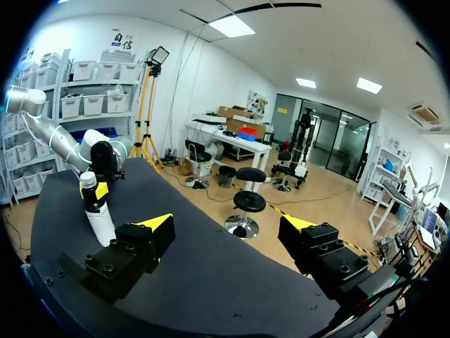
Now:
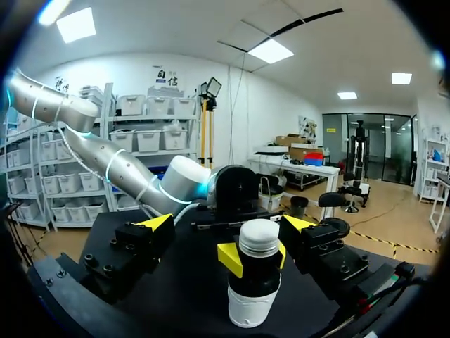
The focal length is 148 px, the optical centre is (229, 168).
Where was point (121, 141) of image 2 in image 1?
[70, 106]
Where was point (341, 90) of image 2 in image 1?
[300, 77]
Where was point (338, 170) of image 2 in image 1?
[269, 148]
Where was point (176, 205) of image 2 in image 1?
[86, 164]
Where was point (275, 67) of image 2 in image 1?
[234, 42]
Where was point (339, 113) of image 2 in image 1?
[294, 97]
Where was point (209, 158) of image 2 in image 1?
[147, 122]
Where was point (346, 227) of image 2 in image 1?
[262, 203]
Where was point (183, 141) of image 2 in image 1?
[123, 105]
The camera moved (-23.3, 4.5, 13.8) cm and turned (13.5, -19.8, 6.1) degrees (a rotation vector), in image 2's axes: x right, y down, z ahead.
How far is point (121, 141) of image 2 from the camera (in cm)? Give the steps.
Match in image 1: (70, 106)
Lens distortion: too large to triangulate
Estimated depth ~ 123.4 cm
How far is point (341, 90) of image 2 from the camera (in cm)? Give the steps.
Match in image 1: (300, 77)
Lens distortion: too large to triangulate
Estimated depth ~ 248.2 cm
